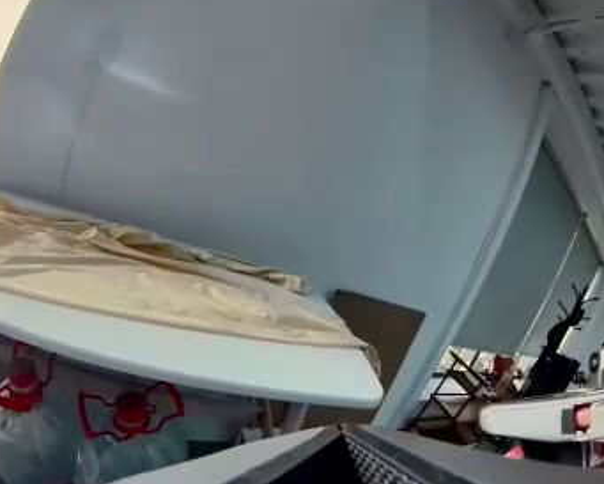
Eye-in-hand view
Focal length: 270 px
Operator: Under 240 centimetres from the camera, the spot at 402,62? Yes or no?
Robot: yes
Operator: Measure how far the spot at 417,366 and the spot at 578,335 are from each other.
Robot: approx. 281.8 centimetres
Operator: What's the as-the-crow-flies distance from the spot at 252,337 to the spot at 131,217?
Robot: approx. 71.1 centimetres
